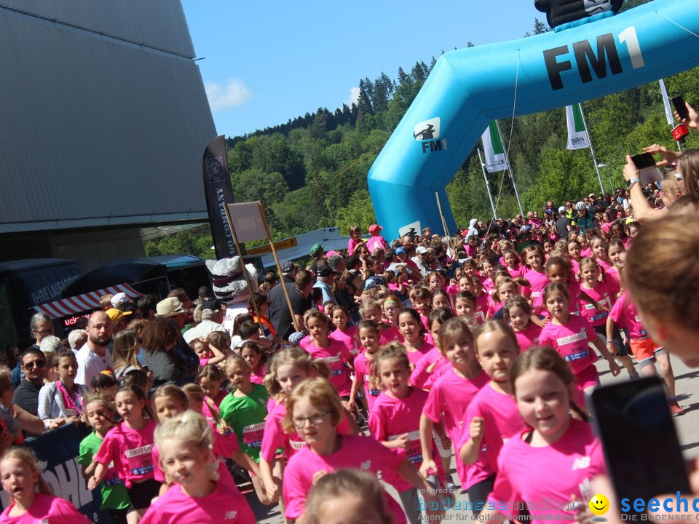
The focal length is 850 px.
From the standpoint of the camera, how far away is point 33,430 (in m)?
6.55

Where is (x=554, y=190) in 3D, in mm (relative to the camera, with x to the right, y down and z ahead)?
(13657, -4778, 56231)

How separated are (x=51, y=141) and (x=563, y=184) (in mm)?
37594

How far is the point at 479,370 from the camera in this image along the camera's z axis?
5.40 meters

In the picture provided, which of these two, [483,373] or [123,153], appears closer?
[483,373]

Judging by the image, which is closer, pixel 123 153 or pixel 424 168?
pixel 424 168

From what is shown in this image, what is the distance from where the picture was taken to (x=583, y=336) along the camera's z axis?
6.91 meters

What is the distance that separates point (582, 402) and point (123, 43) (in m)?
31.1

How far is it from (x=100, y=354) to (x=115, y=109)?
24178 mm

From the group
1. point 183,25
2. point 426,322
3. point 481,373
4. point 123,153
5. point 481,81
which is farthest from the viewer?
point 183,25

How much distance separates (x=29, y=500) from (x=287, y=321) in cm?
583

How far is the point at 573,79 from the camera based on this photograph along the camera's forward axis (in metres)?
17.1

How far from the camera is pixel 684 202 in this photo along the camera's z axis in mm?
3891

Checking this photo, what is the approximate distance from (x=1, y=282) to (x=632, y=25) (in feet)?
48.3

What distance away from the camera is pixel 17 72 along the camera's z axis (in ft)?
85.6

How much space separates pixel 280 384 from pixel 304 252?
29314 millimetres

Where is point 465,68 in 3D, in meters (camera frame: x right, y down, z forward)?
(2.46, -4.09, 17.90)

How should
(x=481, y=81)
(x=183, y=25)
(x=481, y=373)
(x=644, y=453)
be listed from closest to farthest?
(x=644, y=453), (x=481, y=373), (x=481, y=81), (x=183, y=25)

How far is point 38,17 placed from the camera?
90.6 feet

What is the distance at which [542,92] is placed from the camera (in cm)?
1740

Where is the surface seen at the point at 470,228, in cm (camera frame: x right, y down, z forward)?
(326, -91, 2271)

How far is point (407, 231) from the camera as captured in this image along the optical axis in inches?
777

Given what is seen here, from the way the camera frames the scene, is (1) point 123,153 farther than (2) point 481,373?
Yes
